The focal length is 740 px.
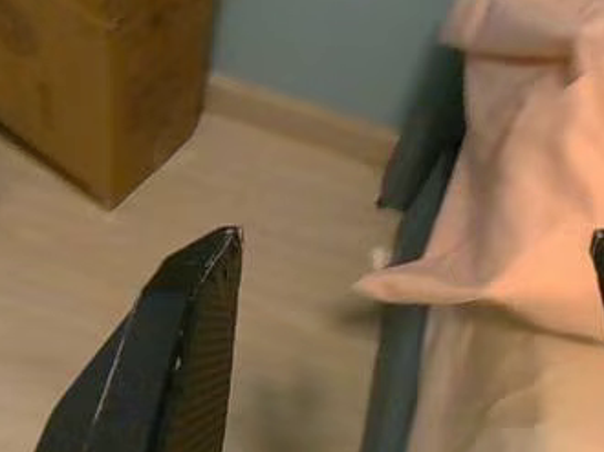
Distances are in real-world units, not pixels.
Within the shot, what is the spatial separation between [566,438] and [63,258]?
24.50 inches

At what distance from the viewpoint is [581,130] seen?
47.8 centimetres

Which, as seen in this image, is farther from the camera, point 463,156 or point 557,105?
point 463,156

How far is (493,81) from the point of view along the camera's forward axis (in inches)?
23.72

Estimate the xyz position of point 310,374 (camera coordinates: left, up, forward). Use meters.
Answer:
(-0.012, -0.173, 0.903)

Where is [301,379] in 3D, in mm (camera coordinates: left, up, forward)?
(-1, -178, 897)

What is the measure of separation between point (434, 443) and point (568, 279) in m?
0.185

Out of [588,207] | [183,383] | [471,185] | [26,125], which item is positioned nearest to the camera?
[183,383]

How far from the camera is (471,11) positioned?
64.8 cm

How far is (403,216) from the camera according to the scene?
1040 millimetres

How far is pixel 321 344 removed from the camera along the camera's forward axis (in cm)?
92.3

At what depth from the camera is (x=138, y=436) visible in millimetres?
75

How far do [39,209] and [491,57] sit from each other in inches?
22.77

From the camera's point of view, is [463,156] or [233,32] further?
[233,32]

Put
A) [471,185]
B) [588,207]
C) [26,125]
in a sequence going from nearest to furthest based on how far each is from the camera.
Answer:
[588,207] → [471,185] → [26,125]

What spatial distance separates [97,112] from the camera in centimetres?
83.7

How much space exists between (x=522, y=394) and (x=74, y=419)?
46.5 cm

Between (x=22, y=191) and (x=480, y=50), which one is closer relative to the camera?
(x=480, y=50)

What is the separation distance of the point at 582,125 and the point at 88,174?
628 mm

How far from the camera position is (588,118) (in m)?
0.481

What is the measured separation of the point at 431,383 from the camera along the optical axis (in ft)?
2.010

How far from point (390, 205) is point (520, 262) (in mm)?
599

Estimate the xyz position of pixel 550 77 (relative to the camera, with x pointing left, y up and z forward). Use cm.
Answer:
(-18.0, 10.7, 52.5)
